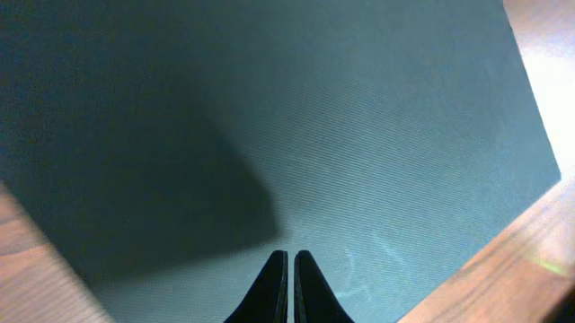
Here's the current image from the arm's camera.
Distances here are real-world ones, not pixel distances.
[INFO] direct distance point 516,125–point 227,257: 0.145 m
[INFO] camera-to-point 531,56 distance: 0.270 m
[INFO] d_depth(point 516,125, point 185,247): 0.039 m
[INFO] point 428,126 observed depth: 0.124 m
